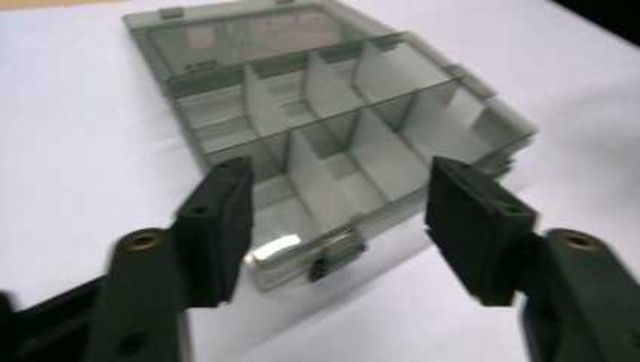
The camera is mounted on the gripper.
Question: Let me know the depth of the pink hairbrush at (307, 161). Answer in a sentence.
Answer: The camera can't see the pink hairbrush from here.

